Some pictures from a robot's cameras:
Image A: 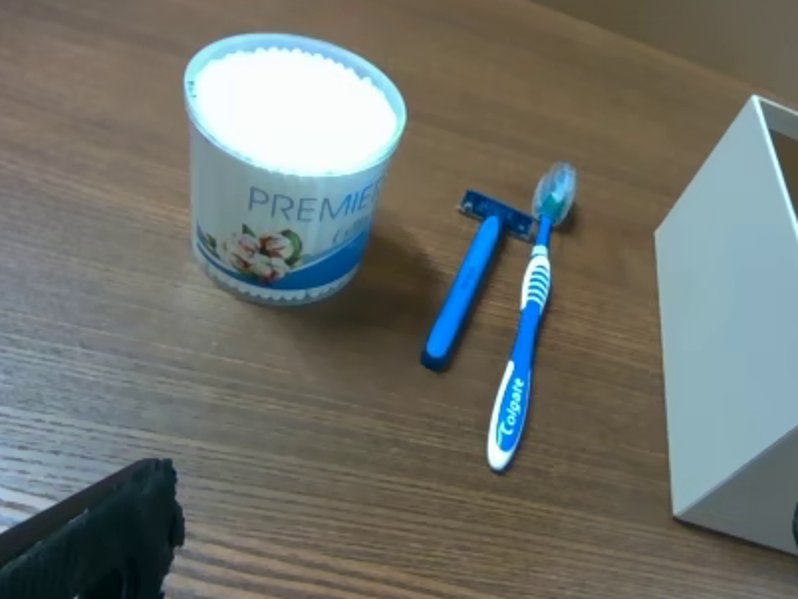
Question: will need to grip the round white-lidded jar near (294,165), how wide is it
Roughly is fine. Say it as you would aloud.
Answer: seven centimetres

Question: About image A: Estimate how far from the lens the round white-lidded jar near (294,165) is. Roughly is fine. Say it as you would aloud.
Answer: twenty-two centimetres

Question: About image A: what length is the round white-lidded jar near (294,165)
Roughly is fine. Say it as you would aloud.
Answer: eleven centimetres

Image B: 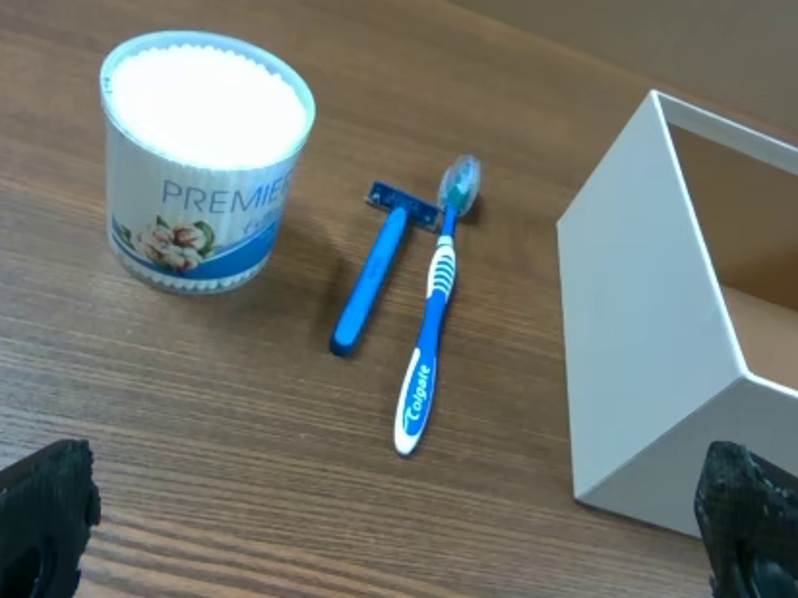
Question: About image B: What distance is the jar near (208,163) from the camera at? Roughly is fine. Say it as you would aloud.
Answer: twenty-two centimetres

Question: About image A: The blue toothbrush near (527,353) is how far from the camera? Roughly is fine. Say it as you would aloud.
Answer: twenty-nine centimetres

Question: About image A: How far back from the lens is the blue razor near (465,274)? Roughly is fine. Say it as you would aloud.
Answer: thirty centimetres

